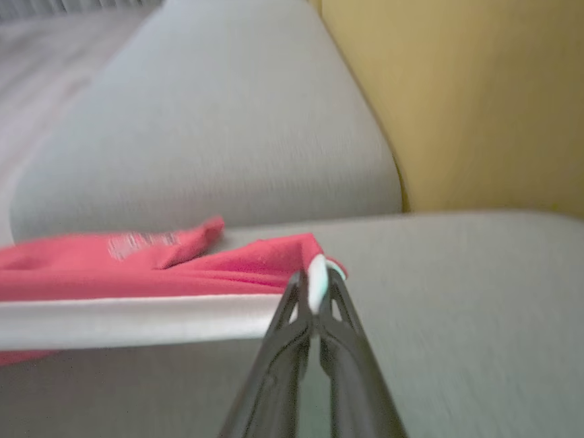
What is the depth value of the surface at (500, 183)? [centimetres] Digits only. 39.2
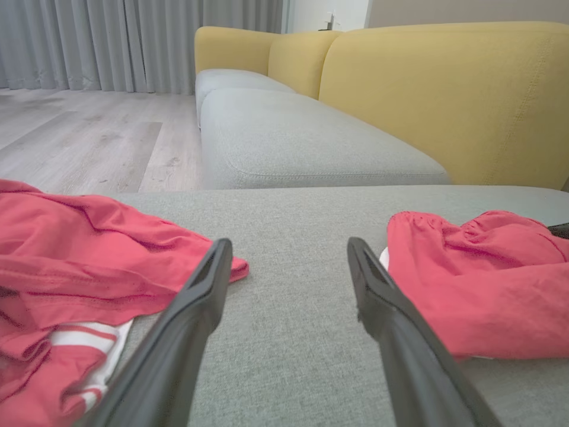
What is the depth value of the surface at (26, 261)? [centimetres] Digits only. 15.8
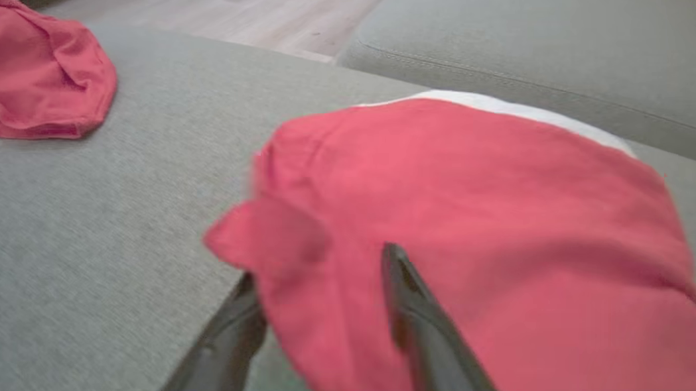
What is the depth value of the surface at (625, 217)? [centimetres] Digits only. 13.4
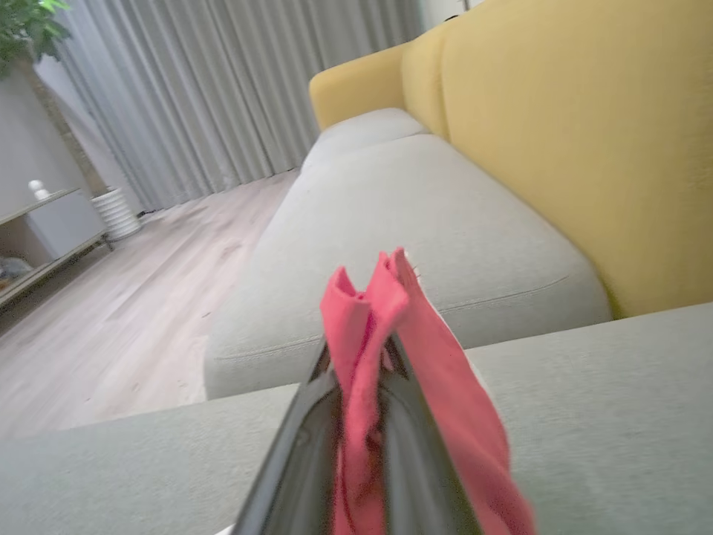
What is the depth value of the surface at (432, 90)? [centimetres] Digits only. 141.2
